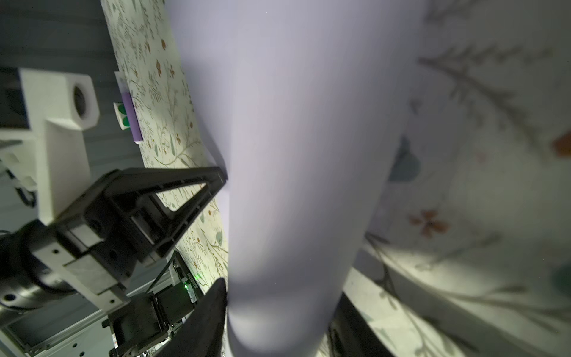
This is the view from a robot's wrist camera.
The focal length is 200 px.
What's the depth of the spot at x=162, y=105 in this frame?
Depth: 261mm.
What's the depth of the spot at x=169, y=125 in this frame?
Depth: 264mm.
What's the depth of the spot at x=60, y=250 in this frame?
Depth: 102mm.
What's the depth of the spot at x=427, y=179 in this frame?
Depth: 67mm.
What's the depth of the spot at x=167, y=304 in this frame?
Depth: 397mm.
